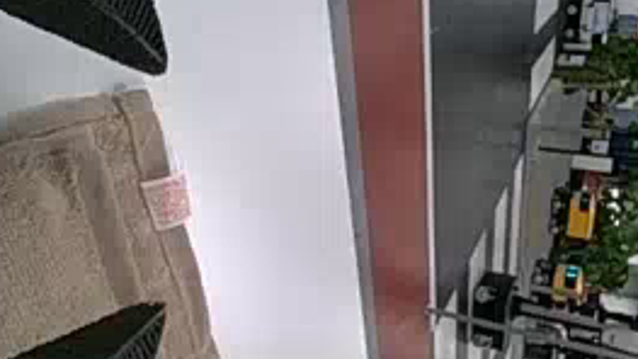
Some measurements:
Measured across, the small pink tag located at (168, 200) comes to 0.7 in.
